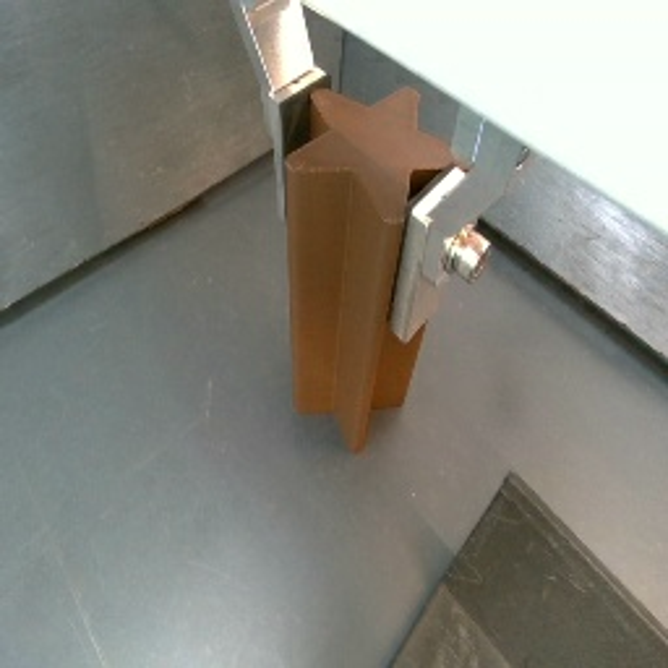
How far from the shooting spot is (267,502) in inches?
6.71

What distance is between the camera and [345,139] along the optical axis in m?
0.13

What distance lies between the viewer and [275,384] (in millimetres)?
198

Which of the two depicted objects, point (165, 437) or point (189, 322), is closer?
point (165, 437)

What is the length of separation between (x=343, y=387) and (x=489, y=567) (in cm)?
7.4

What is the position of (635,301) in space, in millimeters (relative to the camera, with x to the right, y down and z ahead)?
(162, -14, 212)

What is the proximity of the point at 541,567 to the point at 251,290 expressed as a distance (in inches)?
6.47

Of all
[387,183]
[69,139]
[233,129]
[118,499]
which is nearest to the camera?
[387,183]

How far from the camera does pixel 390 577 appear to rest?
0.16m

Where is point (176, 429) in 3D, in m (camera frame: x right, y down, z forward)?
(-0.068, 0.031, 0.184)

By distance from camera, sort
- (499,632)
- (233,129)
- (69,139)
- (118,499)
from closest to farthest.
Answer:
(499,632) < (118,499) < (69,139) < (233,129)

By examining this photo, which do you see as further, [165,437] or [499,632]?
[165,437]

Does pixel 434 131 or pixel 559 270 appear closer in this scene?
pixel 559 270

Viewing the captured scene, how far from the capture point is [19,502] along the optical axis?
0.16 m

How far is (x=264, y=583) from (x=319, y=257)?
95 mm

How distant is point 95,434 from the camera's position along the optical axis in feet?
0.59

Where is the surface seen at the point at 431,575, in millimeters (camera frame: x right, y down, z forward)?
(42, 71, 160)

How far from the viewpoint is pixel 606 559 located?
0.549 ft

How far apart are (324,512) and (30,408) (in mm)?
138

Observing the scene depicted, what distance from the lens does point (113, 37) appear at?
8.72 inches

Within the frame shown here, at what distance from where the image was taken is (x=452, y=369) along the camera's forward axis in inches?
8.23

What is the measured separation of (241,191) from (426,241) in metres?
0.18

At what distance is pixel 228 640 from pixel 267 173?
0.21 m
